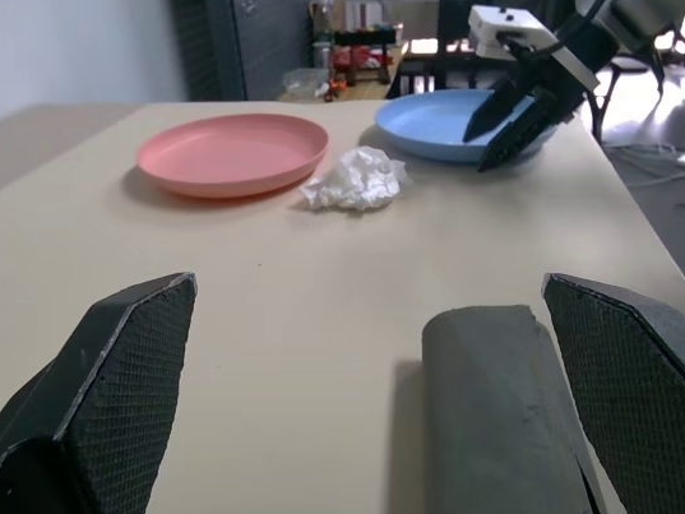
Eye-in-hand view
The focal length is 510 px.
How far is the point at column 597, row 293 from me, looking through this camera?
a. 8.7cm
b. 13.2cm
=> a
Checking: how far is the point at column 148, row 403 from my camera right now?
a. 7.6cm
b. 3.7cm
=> a
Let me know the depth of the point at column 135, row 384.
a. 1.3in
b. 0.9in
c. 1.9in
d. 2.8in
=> d
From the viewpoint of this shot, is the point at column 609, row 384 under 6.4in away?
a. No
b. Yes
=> b
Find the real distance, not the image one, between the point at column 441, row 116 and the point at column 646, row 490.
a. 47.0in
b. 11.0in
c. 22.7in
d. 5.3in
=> c
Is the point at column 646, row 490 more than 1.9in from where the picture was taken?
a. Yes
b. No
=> a
